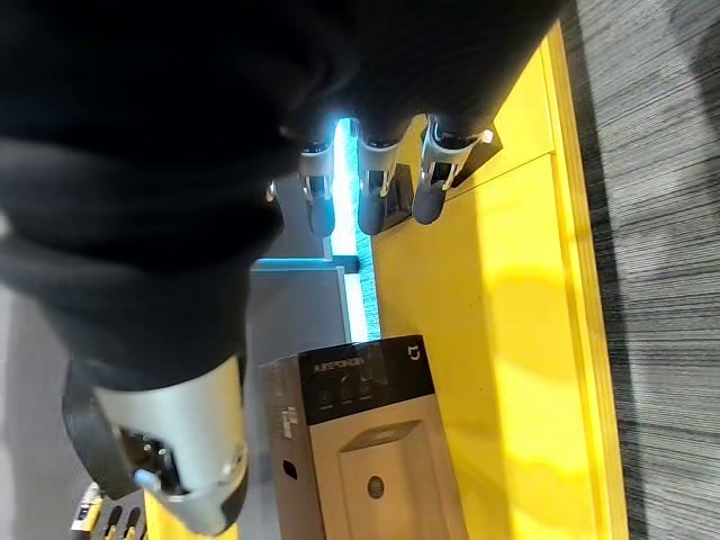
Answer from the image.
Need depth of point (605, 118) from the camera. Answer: 533 millimeters.
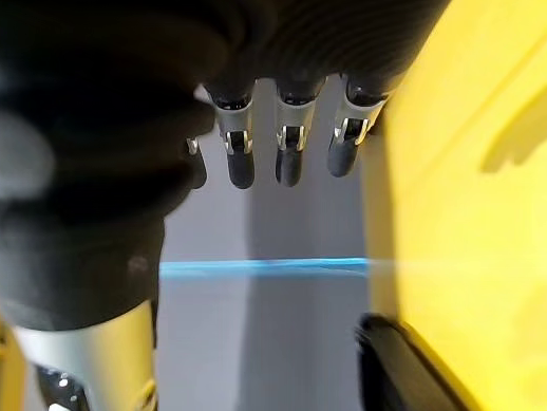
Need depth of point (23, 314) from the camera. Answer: 60 millimeters.
